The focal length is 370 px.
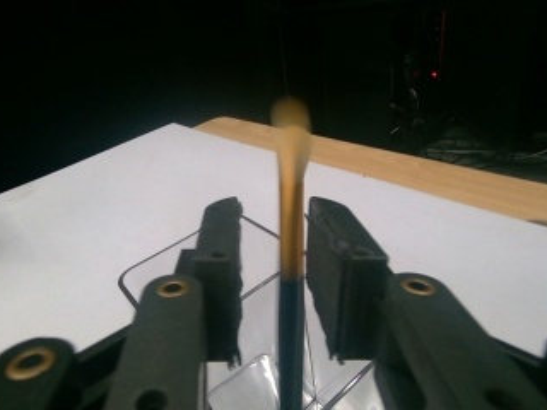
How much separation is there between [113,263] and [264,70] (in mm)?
1240

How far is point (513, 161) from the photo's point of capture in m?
1.640

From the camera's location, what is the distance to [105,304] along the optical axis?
0.278 metres

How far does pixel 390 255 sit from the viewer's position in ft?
0.939

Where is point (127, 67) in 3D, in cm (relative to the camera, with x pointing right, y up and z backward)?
(-46.4, 43.7, -114.0)

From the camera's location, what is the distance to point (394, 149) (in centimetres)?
166.6

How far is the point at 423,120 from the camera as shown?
71.85 inches

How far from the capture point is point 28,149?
100.7 centimetres

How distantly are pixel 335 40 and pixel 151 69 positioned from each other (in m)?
0.721

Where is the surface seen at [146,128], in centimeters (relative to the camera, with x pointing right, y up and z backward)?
(-43.6, 26.1, -123.8)

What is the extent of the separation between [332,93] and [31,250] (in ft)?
4.640

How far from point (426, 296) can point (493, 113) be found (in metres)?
1.793

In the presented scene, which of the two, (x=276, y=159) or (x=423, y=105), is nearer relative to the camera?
(x=276, y=159)

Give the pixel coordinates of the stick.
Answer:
(291, 212)

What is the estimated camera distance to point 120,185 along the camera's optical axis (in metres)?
0.464

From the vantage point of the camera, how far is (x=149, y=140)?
0.590m

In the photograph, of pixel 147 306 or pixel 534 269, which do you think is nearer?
pixel 147 306

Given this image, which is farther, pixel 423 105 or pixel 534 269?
pixel 423 105
